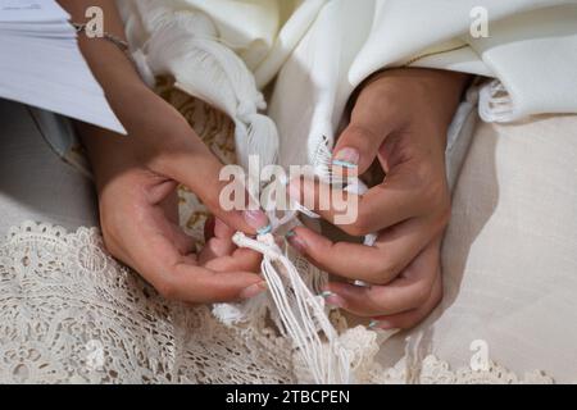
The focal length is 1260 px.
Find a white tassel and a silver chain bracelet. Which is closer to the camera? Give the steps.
White tassel: pixel (301, 314), depth ≈ 63.8 cm
Silver chain bracelet: pixel (110, 39), depth ≈ 72.0 cm
Comparison: 63.8 < 72.0
Closer: white tassel
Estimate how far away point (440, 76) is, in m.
0.747
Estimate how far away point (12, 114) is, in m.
0.713
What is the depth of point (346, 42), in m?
0.733
